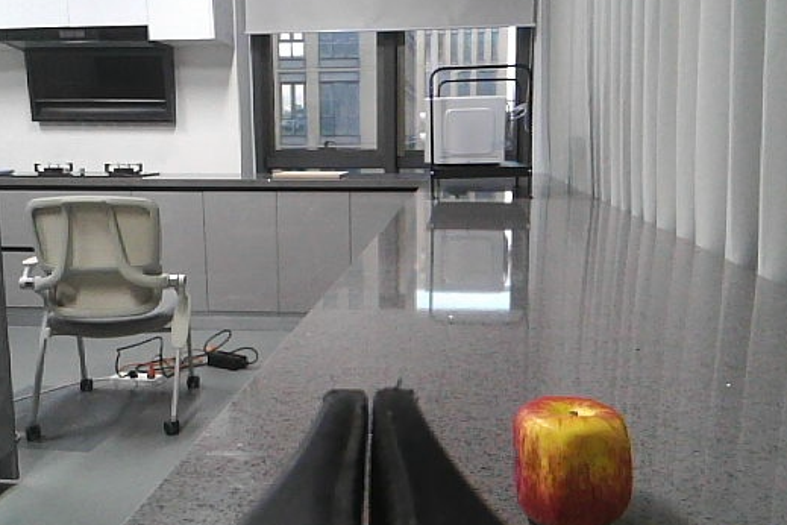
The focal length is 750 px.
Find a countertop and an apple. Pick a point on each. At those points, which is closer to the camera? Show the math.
Countertop: at (495, 328), depth ≈ 86.6 cm
Apple: at (573, 465), depth ≈ 39.5 cm
Depths: 39.5 < 86.6
Closer: apple
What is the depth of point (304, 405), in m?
0.626
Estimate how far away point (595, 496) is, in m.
0.395
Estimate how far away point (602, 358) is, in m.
0.738
